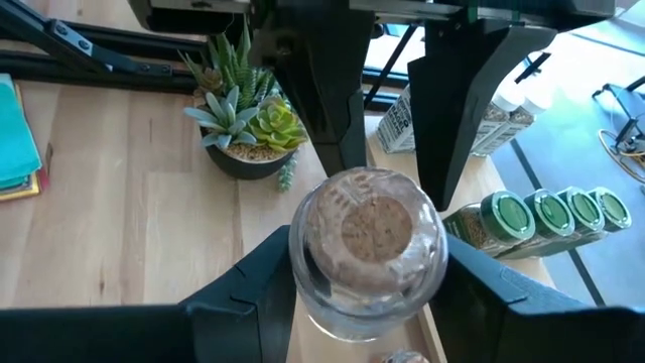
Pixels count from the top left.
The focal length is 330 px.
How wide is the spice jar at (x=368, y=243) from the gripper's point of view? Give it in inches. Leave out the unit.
1.5
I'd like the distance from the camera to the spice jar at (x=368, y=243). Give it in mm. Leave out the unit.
71
